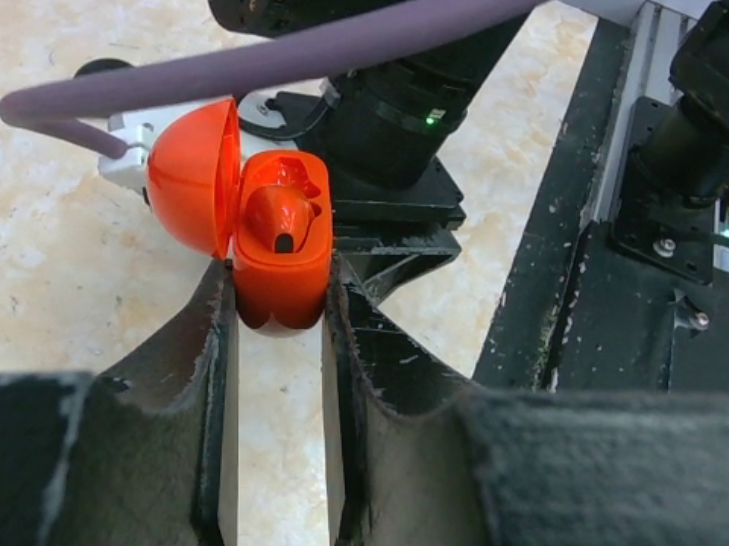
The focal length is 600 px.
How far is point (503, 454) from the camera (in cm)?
3.3
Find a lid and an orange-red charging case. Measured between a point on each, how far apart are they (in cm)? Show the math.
Lid: pixel (195, 158), depth ≈ 11.3 cm
Orange-red charging case: pixel (263, 214), depth ≈ 11.6 cm
Gap in the image plane ≈ 1.7 cm
Depth gap = 11.6 - 11.3 = 0.3 cm
Distance = √(gap in the image plane² + depth gap²) = √(1.7² + 0.3²) = 1.7 cm
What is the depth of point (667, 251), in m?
0.403
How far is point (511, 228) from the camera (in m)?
0.408
